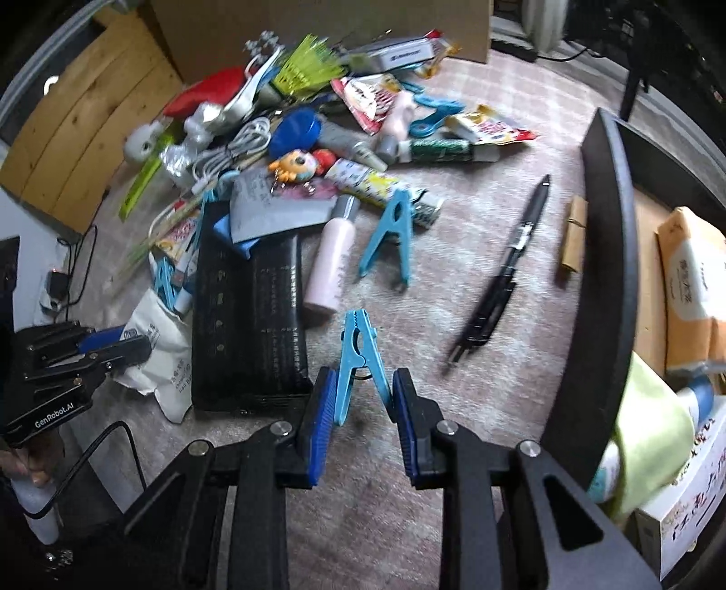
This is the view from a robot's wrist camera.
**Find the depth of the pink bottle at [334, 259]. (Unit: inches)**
Depth: 6 inches.

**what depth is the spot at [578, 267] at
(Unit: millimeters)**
Depth: 127 millimeters.

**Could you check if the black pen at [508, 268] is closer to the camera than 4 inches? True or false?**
False

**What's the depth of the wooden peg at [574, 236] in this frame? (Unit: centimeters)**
The wooden peg at [574, 236] sits about 13 centimeters away.

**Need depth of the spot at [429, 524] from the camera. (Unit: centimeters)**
The camera is 12 centimeters from the spot at [429, 524].

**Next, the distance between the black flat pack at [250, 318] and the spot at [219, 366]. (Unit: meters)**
Straight line: 0.03 meters.

